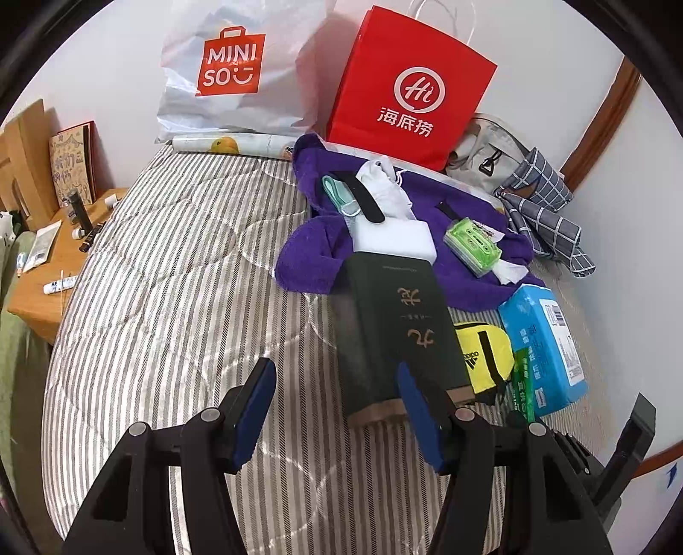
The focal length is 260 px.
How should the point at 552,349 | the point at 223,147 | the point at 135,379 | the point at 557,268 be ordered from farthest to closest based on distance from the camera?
the point at 557,268 > the point at 223,147 > the point at 552,349 > the point at 135,379

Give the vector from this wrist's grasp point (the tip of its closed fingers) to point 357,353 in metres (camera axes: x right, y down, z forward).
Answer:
(0.013, 0.002, 0.033)

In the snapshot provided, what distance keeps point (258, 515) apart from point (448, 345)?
181 millimetres

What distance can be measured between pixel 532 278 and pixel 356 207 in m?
0.27

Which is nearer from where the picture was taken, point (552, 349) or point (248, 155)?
point (552, 349)

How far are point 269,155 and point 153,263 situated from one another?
0.23m

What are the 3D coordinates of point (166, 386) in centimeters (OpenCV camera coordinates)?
(-12.8, 6.7, 15.7)

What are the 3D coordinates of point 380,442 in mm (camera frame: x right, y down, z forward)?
(33, 115, 181)

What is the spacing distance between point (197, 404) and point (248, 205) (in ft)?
0.72

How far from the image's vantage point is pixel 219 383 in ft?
0.57

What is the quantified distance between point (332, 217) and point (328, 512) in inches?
9.85

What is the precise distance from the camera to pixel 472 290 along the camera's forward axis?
0.26 metres

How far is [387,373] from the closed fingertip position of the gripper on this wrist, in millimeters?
35

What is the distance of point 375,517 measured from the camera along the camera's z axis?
146 millimetres

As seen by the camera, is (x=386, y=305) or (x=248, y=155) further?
(x=248, y=155)

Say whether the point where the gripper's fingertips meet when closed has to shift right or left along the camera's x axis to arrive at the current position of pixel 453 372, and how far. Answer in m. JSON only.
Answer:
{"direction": "right", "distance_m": 0.078}

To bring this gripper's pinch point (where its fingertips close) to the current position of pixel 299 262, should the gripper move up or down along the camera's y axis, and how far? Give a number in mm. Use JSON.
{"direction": "up", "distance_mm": 63}

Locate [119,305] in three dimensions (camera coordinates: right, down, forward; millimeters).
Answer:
(-193, 8, 174)

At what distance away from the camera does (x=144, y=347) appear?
167 mm

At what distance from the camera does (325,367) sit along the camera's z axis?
0.674 feet

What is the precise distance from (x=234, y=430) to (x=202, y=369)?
0.413 feet

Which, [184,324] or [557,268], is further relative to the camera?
[557,268]

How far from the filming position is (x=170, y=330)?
0.595 feet

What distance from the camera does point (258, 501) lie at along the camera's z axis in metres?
0.13

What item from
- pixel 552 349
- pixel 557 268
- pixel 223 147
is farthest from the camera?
pixel 557 268

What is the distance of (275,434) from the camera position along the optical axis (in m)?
0.17

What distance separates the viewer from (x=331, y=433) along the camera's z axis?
0.18 meters
